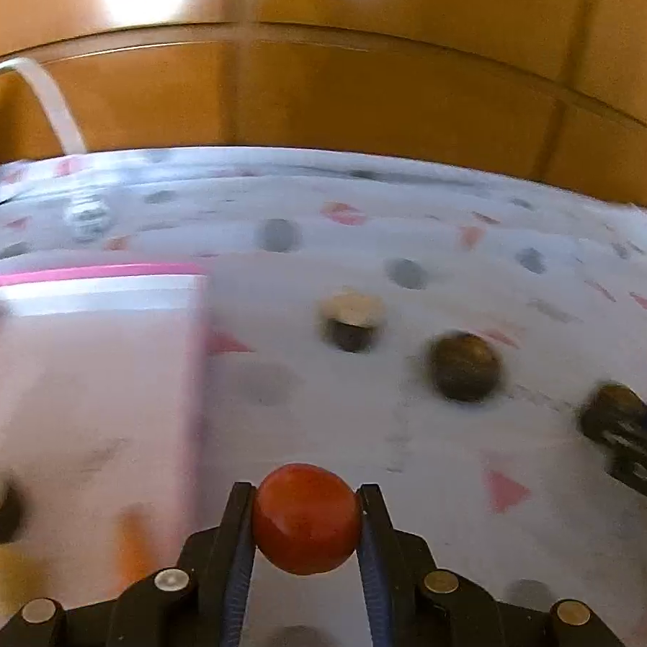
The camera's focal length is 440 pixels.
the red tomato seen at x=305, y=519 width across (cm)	2.6
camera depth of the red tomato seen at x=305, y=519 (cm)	9.8
